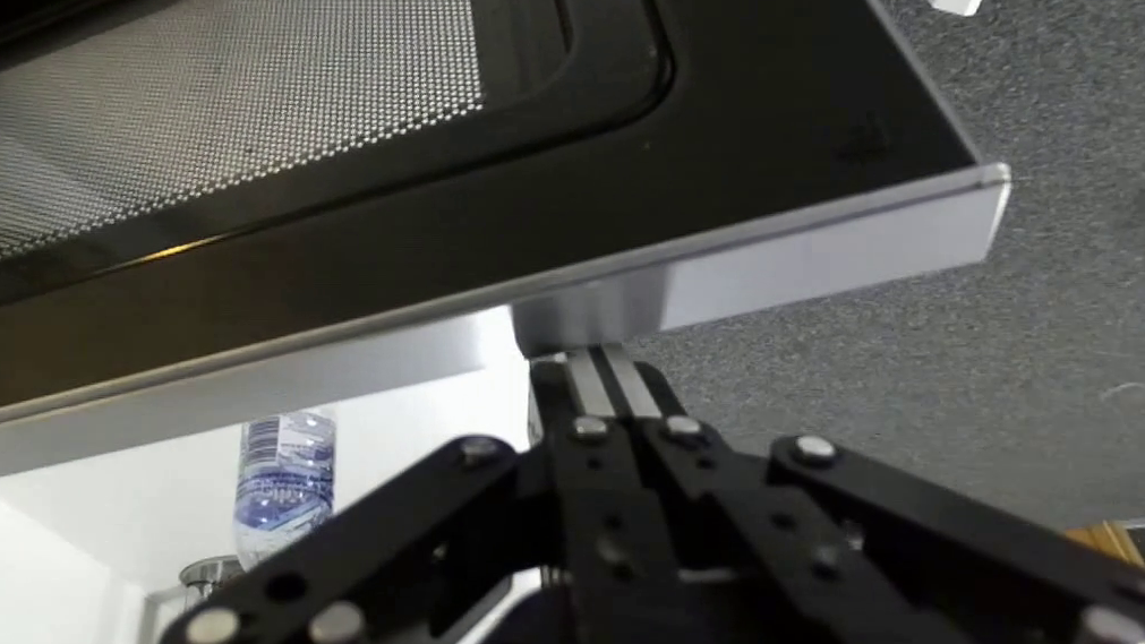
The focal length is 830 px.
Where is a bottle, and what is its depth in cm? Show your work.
Location: (285, 452)
Opposite edges: (236, 487), (334, 490)
Apparent span = √((334 - 236)² + (490 - 487)²) = 98 px
Real span ≈ 7.4 cm
Depth = focal length · real span / apparent span = 830 · 7.4 / 98 = 62.7 cm
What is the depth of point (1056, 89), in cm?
152.6
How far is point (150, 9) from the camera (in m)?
0.33
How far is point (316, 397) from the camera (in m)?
0.17
